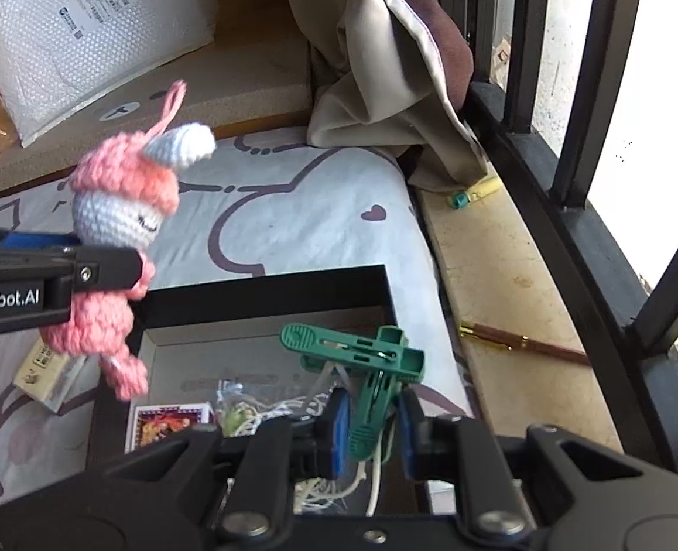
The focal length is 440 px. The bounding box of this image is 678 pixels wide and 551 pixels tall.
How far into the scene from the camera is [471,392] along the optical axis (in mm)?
359

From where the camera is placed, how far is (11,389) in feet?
1.080

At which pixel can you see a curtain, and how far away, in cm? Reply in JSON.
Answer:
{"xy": [386, 31], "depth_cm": 39.5}

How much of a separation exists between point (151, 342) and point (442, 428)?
0.302 metres

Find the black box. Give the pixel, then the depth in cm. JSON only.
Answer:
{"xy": [274, 289], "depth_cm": 31.0}

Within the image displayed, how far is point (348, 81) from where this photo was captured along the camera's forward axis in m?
0.500

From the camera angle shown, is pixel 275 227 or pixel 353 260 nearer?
pixel 353 260

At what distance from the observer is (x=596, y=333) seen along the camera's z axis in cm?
27.4

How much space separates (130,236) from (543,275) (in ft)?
1.308

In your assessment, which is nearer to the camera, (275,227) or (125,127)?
(275,227)

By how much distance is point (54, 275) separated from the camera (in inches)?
4.69

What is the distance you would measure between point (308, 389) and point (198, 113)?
0.402 meters

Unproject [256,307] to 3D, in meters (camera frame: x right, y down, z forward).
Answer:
(-0.062, 0.024, 0.321)

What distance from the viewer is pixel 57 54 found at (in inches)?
20.92

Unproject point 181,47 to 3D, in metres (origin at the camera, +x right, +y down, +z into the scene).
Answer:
(-0.291, -0.410, 0.674)

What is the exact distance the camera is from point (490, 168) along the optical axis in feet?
1.665

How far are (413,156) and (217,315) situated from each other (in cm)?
35.6

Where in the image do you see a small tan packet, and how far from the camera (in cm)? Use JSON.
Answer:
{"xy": [40, 374], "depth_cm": 30.6}

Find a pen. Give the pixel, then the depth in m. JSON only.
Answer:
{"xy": [520, 342], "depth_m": 0.374}

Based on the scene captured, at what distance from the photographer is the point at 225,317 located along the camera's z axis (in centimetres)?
32.6

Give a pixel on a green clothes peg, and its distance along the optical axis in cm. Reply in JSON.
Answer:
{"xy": [368, 362], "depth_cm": 13.7}

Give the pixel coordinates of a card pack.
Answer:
(169, 421)

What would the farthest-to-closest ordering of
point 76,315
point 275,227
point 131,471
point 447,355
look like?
point 275,227 → point 447,355 → point 76,315 → point 131,471
